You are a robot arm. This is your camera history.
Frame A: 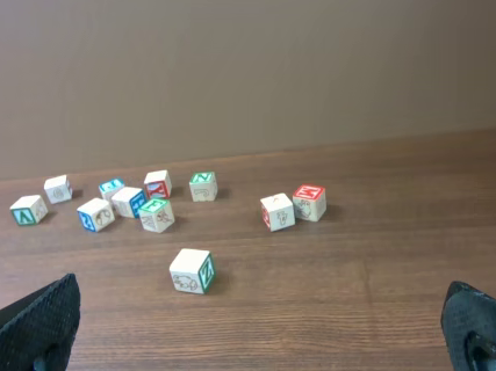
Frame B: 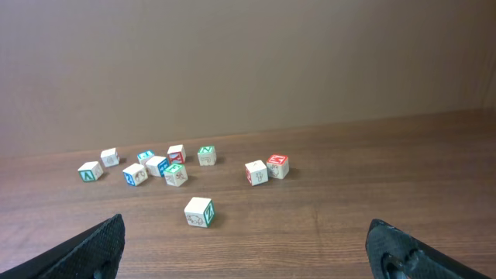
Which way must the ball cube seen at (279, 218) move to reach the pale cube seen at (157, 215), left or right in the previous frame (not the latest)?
Left
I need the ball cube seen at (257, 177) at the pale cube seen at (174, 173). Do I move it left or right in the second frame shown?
Left
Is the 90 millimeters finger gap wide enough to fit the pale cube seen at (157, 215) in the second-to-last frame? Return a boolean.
True
